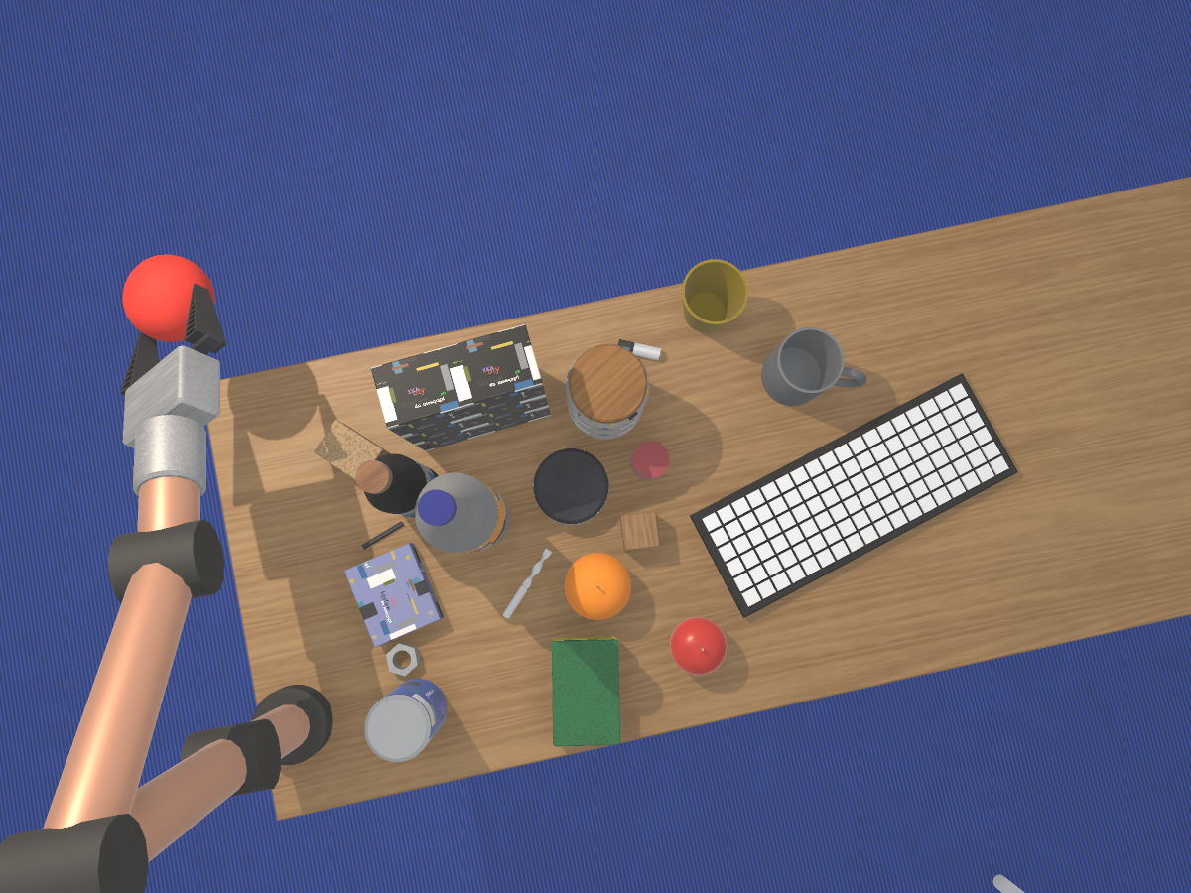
### Tell me how far it is between the mug near (806, 367) and the bottle near (461, 514).
1: 0.319 m
2: 0.479 m
2

### Tell me how far it is between the point at (887, 501) and the point at (616, 513).
1: 0.158 m
2: 0.603 m
3: 0.308 m
4: 0.081 m
3

### Tell me how far it is between the box near (347, 448) and the cube near (639, 531).
1: 0.219 m
2: 0.515 m
3: 0.335 m
4: 0.143 m
3

### Tell me how far it is between the point at (141, 533) and the point at (87, 112).
1: 1.720 m
2: 2.492 m
1

